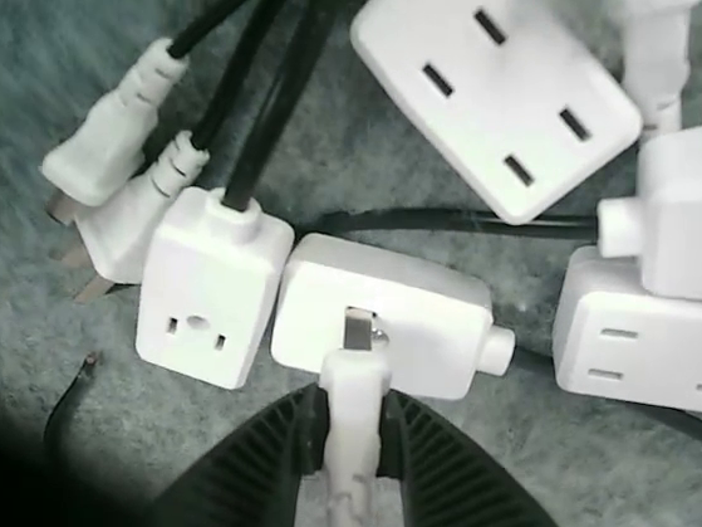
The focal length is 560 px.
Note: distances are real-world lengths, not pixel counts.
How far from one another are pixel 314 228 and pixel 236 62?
0.141 ft

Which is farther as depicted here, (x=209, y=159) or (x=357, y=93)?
(x=209, y=159)

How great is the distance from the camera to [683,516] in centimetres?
16.9

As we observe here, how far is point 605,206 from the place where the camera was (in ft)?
0.39

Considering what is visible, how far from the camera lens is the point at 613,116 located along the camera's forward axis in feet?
0.35

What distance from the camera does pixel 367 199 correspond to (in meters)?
0.14

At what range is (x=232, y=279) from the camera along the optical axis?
5.34 inches

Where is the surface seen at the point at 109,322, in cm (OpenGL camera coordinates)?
(-7.8, -1.9, -18.8)

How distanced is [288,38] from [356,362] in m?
0.07

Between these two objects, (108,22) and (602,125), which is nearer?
(602,125)

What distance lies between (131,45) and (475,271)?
96mm

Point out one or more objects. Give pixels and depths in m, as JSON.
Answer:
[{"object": "white outlet block", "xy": [396, 321], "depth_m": 0.140}, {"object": "multi-socket strip", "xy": [496, 84], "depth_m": 0.110}, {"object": "white two-prong plug", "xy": [349, 434], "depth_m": 0.116}, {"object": "white socket cube", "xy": [207, 294], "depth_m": 0.140}]

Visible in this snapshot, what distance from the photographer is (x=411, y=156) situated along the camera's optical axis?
0.420 ft

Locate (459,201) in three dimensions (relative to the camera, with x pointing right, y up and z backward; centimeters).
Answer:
(2.5, 1.4, -13.0)

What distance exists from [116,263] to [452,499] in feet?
0.38

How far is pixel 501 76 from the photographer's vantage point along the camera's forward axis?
109 millimetres

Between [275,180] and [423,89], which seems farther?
[275,180]

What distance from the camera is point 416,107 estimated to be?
0.12 m
